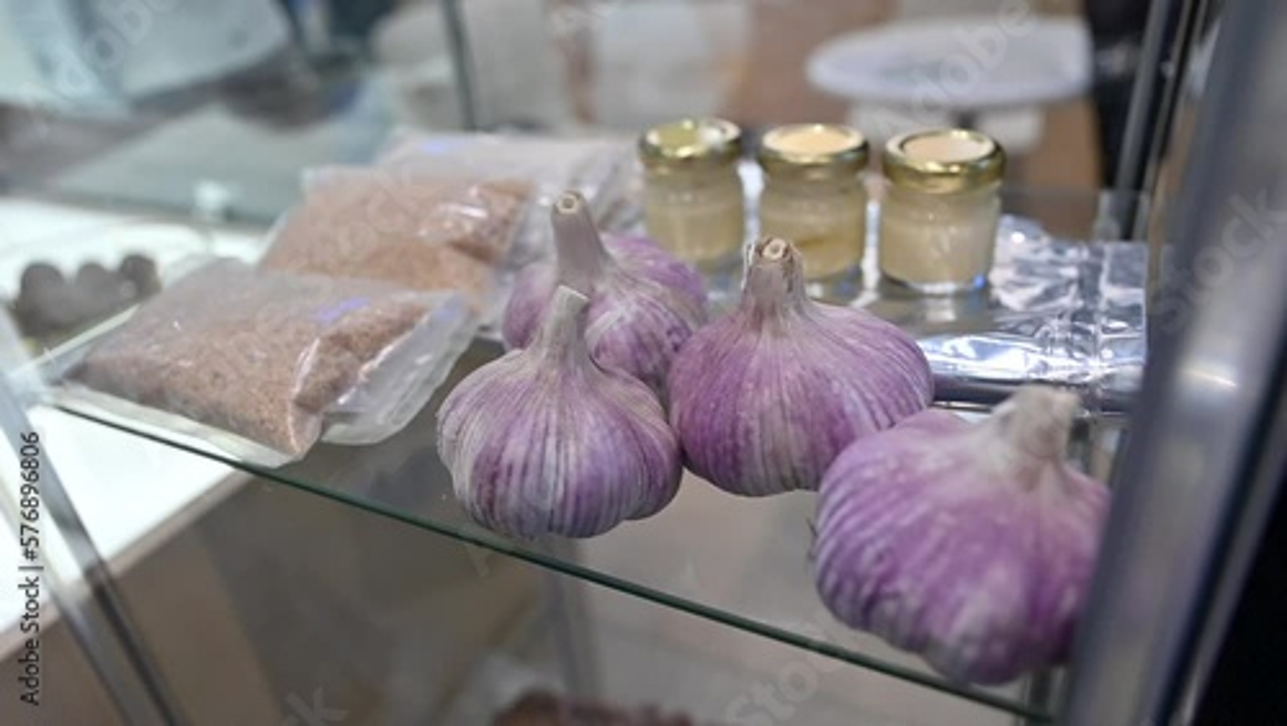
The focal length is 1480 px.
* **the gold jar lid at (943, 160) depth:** 484 mm
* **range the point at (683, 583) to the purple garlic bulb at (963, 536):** 112 mm
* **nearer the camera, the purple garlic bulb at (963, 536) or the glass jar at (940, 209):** The purple garlic bulb
